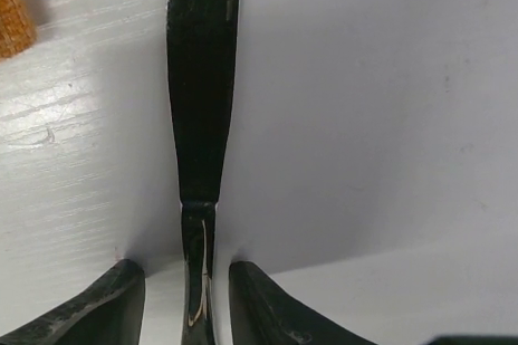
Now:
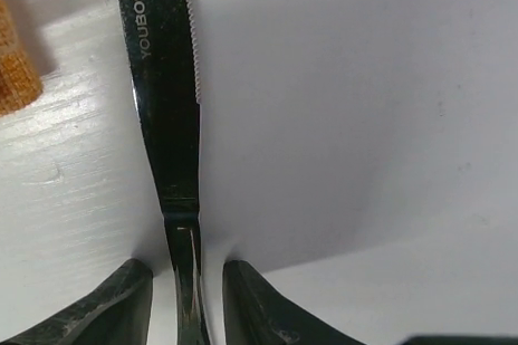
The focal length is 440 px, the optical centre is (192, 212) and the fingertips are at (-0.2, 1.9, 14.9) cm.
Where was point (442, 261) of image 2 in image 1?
[446, 266]
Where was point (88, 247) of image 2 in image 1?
[76, 219]
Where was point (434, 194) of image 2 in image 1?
[442, 191]
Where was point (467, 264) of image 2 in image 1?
[470, 268]
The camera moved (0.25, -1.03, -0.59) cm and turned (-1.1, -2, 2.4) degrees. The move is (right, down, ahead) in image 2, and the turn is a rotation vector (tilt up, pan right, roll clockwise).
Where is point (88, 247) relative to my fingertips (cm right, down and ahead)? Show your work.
In image 1: (76, 219)
Lens distortion: small
Corrected for the turn = (76, 219) rotated by (1.1, 2, -2.4) degrees = (93, 215)
Disparity in y = 215 - 247 = -32 px
Pixels from centre = 215 - 212 = 3 px
Depth = (focal length · move down - pixels from centre · move ahead) / disparity = (440 · (-1.03) - 3 · (-0.59)) / (-32) = (-453.2 - (-1.77)) / (-32) = -451.43 / (-32) = 14.1 cm
Right of the camera = (x - centre x) · depth / focal length = (88 - 192) · 14.1 / 440 = -3.3 cm
Down from the camera = (y - centre y) · depth / focal length = (247 - 212) · 14.1 / 440 = 1.1 cm
From the fingertips = (right, down, depth) - fingertips = (-3.3, 1.1, 14.1) - (-0.2, 1.9, 14.9) = (-3.1, -0.8, -0.8) cm
Between the fingers? maybe
